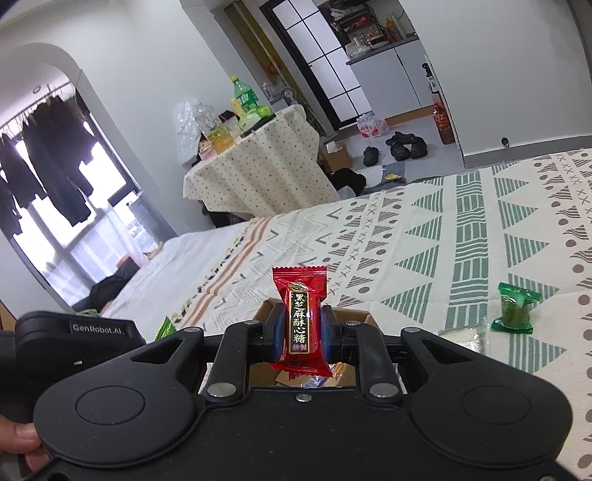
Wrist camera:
- Which one is more in the foreground, the bed at (x=481, y=229) or the green packet at (x=514, y=307)?
- The green packet.
- depth from camera for the spot at (x=363, y=10)
A rough figure will do.
- 2.0 metres.
- what depth is the spot at (x=154, y=276) at
A rough figure will do.
- 1.0 metres.
- am i right that the red candy at (x=300, y=318) is further from camera than the spot at (x=403, y=115)
- No.
